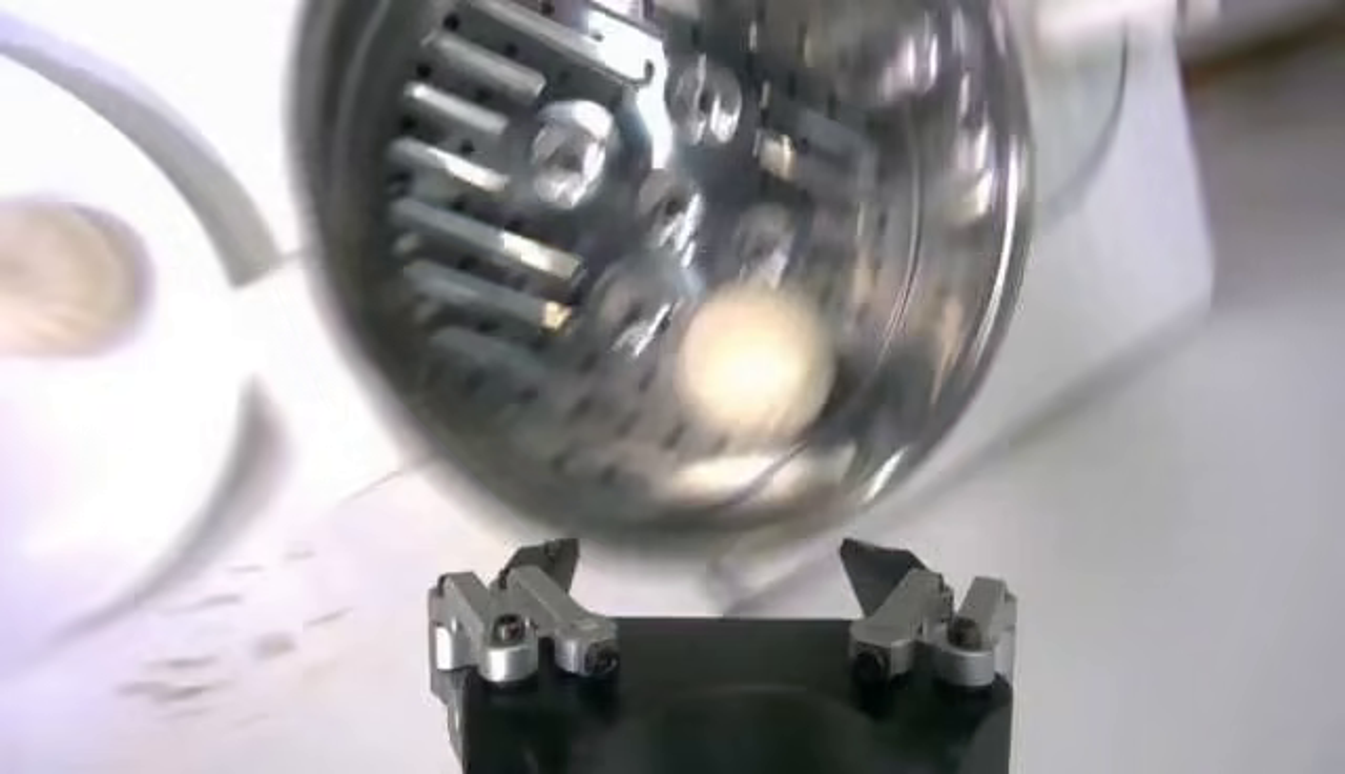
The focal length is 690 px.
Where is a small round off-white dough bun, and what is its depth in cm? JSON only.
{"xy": [68, 261], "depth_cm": 36.7}
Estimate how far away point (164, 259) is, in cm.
37.8
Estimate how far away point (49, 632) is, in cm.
38.9
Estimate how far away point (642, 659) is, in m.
0.152
